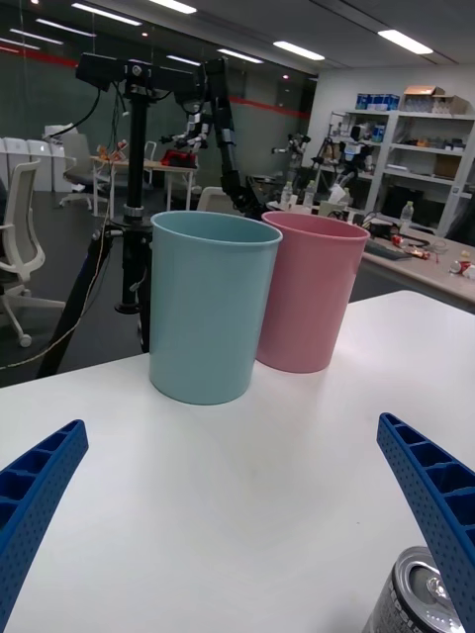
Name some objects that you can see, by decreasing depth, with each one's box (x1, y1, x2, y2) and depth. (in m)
- metal shelf: [384, 169, 454, 186], 6.789 m
- metal shelf: [391, 143, 464, 157], 6.690 m
- cardboard box: [433, 155, 460, 179], 6.376 m
- white office chair: [59, 133, 110, 211], 5.565 m
- clear plastic bottle: [303, 180, 317, 210], 2.975 m
- clear plastic bottle: [280, 181, 293, 211], 2.599 m
- clear plastic bottle: [400, 201, 414, 232], 2.462 m
- white office chair: [197, 187, 241, 216], 1.937 m
- black keyboard: [364, 239, 412, 260], 1.894 m
- black tripod: [37, 79, 155, 378], 0.840 m
- pink trash bin: [257, 212, 369, 373], 0.535 m
- teal trash bin: [149, 212, 282, 405], 0.430 m
- silver beverage can: [363, 547, 464, 633], 0.221 m

